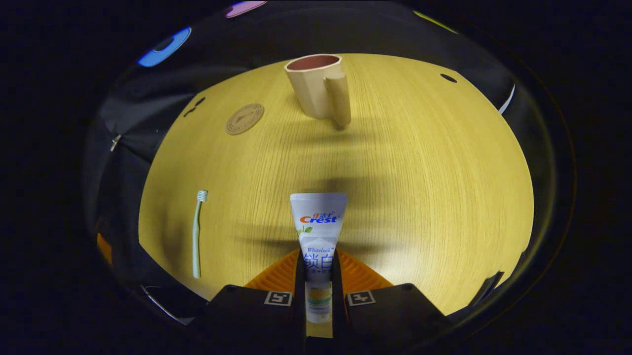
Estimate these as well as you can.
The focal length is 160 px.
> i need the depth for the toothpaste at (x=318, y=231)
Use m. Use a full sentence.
From the lens, the toothpaste at (x=318, y=231) is about 0.118 meters away.
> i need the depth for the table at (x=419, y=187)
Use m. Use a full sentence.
From the lens, the table at (x=419, y=187) is about 0.161 meters away.
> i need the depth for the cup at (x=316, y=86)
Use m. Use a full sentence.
From the lens, the cup at (x=316, y=86) is about 0.162 meters away.
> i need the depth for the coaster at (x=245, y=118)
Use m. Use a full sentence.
From the lens, the coaster at (x=245, y=118) is about 0.275 meters away.
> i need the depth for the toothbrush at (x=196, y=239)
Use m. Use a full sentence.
From the lens, the toothbrush at (x=196, y=239) is about 0.189 meters away.
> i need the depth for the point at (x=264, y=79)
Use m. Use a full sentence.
From the lens, the point at (x=264, y=79) is about 0.333 meters away.
